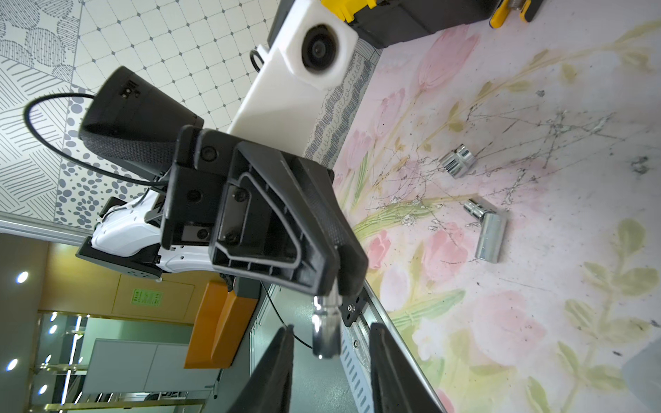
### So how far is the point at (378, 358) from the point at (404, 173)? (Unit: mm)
I'd say 362 mm.

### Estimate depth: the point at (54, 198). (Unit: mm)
Estimated at 562 mm.

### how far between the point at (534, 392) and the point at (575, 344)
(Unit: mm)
That's roughly 51 mm.

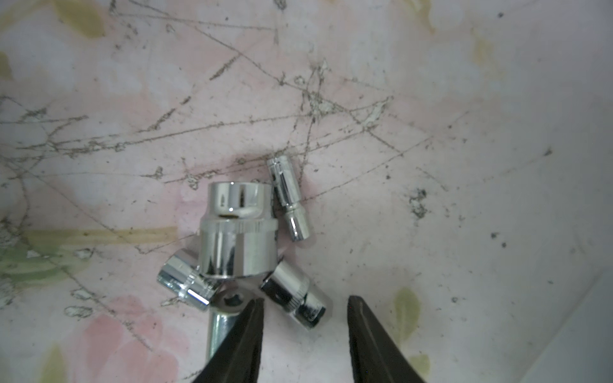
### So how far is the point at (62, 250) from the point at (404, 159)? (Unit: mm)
I'd say 180 mm.

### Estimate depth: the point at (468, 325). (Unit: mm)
Estimated at 106 mm.

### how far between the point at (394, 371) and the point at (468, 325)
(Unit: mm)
That's roughly 75 mm.

